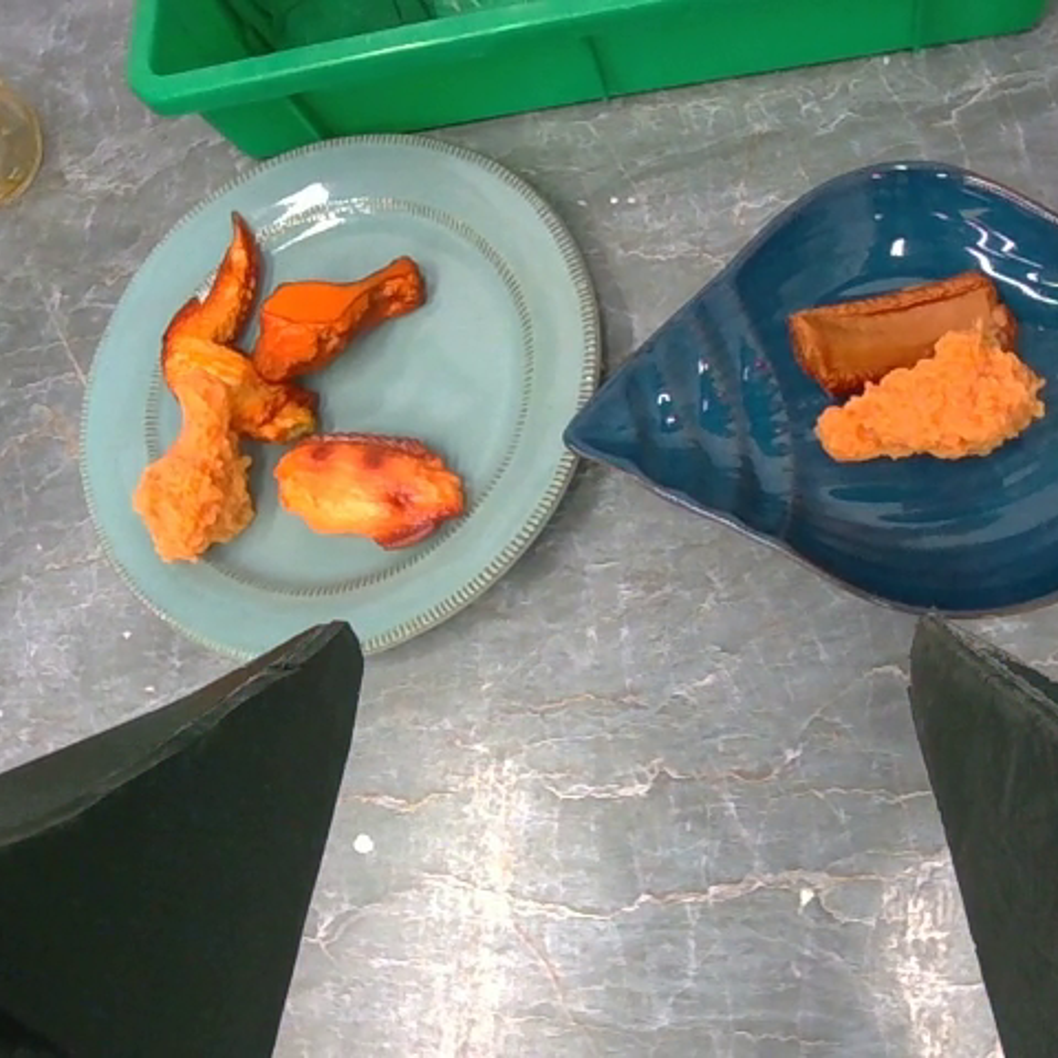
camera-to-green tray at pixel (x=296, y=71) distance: 361 mm
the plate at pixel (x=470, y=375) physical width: 218 mm
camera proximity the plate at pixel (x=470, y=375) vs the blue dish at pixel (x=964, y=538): the blue dish
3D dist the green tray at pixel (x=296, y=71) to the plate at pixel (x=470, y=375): 132 mm
